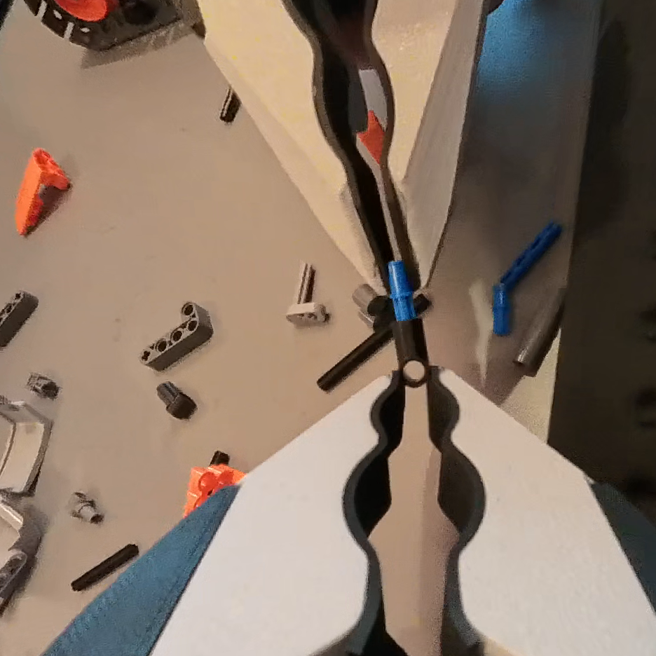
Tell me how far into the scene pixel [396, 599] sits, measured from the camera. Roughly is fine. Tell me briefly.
Relative to the camera, pixel [396, 599] sits at a depth of 15cm.
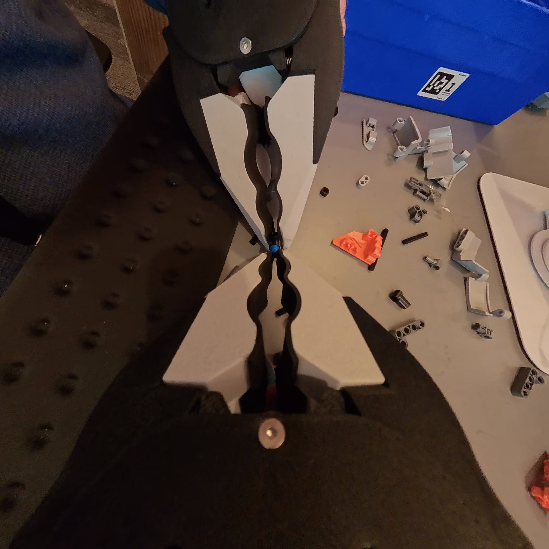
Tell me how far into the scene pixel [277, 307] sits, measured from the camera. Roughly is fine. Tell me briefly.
Relative to the camera, pixel [277, 307] sits at a depth of 17cm.
